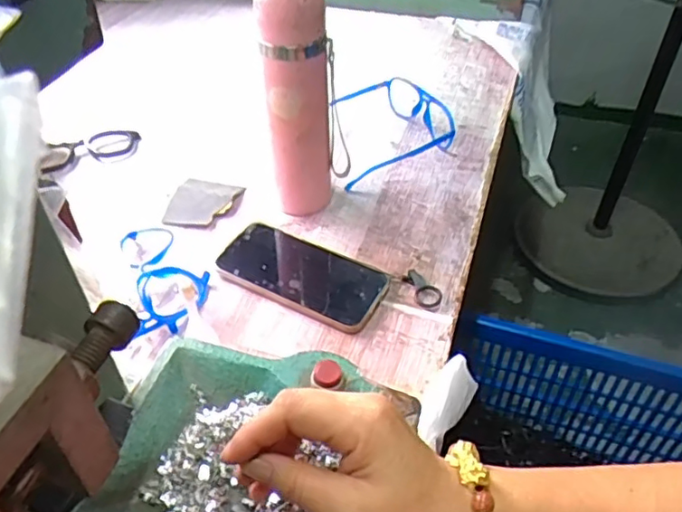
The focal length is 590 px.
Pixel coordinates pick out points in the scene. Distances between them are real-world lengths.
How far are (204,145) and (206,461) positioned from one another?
1.241ft

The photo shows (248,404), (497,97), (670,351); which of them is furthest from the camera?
(670,351)

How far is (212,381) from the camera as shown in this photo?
418mm

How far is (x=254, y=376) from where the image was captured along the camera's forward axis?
1.363 ft

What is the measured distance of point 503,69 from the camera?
34.79 inches

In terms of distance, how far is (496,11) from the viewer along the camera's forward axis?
37.63 inches

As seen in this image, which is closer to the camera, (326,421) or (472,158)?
(326,421)

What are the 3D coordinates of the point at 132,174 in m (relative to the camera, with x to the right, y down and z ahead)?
(-0.247, -0.097, 0.700)

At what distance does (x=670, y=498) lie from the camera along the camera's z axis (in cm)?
32.8

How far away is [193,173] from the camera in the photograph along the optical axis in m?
0.680

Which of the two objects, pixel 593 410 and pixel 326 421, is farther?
pixel 593 410

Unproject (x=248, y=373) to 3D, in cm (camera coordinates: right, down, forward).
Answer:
(-6.5, 8.3, 41.7)

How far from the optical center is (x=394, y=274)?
576 mm

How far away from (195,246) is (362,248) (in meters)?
0.167

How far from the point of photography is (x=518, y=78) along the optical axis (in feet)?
2.815

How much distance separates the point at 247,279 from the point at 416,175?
249mm

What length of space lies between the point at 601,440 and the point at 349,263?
0.753m

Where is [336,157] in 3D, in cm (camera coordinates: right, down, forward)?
(-0.4, -10.3, 62.3)

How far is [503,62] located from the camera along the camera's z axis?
0.897 meters

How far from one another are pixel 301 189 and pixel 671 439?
0.801 meters

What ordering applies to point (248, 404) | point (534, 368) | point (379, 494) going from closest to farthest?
1. point (379, 494)
2. point (248, 404)
3. point (534, 368)

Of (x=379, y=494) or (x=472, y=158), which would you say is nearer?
(x=379, y=494)

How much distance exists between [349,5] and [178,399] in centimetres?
91.8
